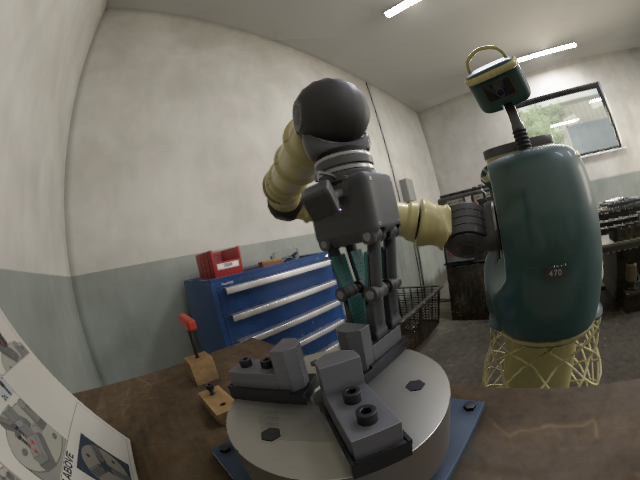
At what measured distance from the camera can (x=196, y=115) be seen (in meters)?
1.37

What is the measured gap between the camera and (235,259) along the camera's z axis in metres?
1.10

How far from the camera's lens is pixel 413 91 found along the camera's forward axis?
331.0 centimetres

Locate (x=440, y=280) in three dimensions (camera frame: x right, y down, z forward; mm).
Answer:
(1821, 612, 3557)

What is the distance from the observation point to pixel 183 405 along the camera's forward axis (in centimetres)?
33.1

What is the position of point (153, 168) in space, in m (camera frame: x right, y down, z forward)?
(-0.917, -0.394, 1.171)

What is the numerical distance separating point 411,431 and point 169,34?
2.29 meters

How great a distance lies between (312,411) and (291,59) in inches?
105.10

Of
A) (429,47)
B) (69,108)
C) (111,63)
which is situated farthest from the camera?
(429,47)

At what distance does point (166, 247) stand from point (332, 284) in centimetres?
89.7

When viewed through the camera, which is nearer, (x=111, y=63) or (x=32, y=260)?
(x=32, y=260)

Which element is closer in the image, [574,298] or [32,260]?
[574,298]

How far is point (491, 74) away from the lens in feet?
1.40

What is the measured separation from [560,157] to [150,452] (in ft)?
2.95

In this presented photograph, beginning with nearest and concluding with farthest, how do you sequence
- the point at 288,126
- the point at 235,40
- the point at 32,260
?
the point at 288,126
the point at 32,260
the point at 235,40

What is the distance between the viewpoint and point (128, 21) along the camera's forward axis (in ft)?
3.21

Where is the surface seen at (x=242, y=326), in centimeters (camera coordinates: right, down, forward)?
(-31.0, 34.6, 95.5)

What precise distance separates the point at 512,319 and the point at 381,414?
582 millimetres

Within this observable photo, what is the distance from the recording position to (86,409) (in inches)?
7.15

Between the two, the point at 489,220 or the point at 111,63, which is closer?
the point at 489,220

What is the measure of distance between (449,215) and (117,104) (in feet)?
5.65

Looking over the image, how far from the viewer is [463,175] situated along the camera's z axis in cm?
374.4

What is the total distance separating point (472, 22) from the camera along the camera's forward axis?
5.559 feet
